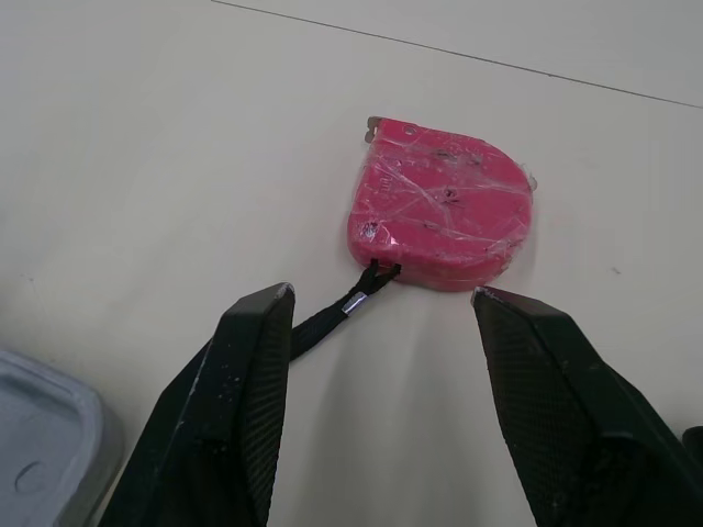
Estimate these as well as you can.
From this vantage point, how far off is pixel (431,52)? Roughly 209 mm.
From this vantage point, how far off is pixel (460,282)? Roughly 135 mm.
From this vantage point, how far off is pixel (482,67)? Roughly 204 mm.
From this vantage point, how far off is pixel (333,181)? Roughly 163 mm.
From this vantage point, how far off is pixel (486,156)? Roughly 152 mm.
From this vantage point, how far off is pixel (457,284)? Roughly 135 mm.
